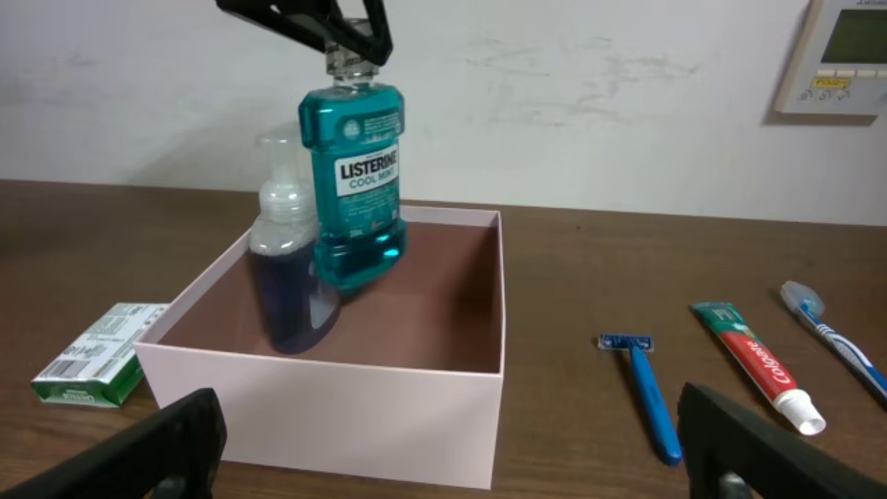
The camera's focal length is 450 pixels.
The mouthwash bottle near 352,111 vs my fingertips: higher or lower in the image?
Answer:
Higher
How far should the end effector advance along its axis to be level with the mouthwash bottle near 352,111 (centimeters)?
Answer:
20.2 cm
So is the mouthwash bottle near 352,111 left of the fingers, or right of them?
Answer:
Left
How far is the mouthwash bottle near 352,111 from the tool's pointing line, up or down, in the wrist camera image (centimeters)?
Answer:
Up 3.4 cm
